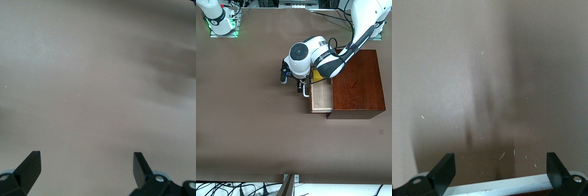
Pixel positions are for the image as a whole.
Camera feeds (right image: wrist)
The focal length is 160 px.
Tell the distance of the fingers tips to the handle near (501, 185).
2.5 cm
